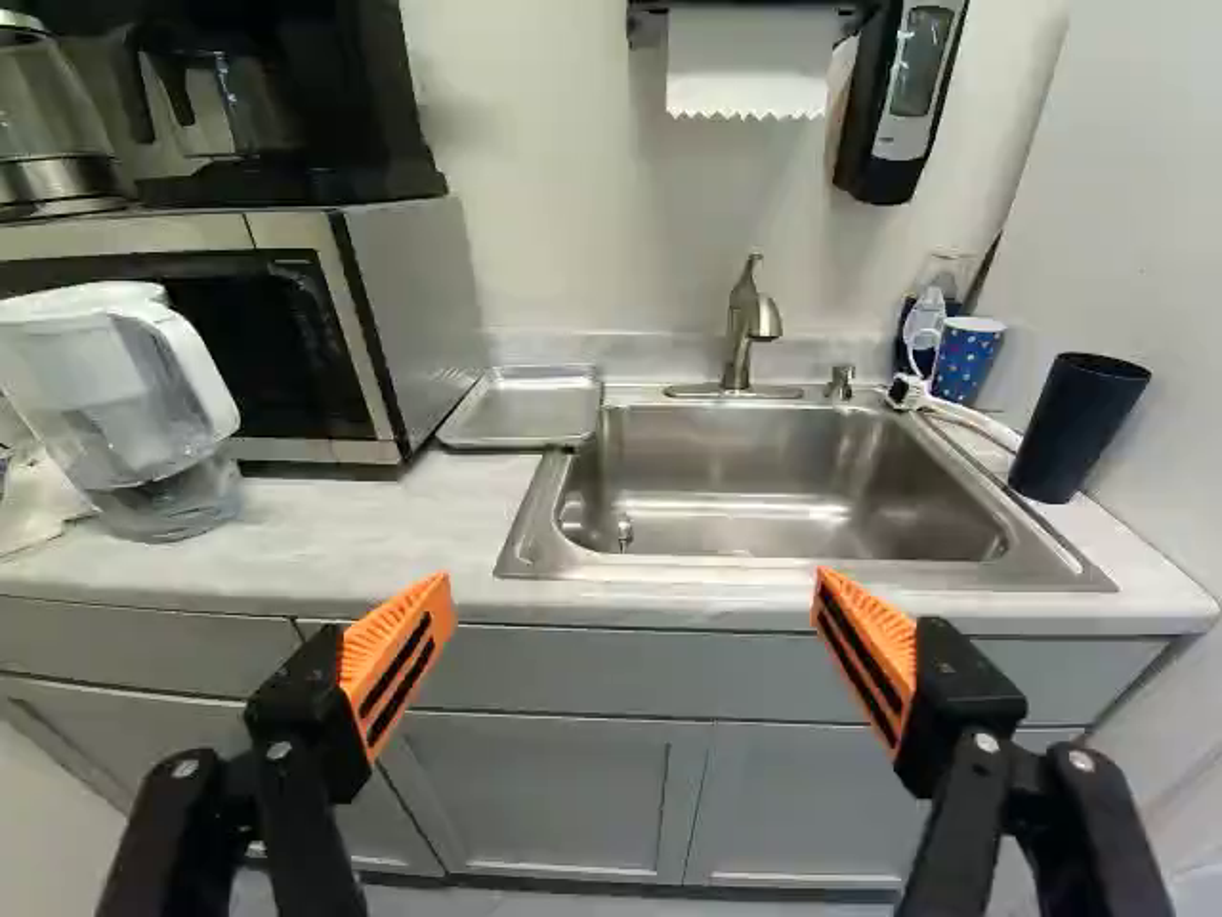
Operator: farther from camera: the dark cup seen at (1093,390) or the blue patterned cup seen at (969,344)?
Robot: blue patterned cup
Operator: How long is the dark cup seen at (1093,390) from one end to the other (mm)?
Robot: 182
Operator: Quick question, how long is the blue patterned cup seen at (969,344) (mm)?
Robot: 137
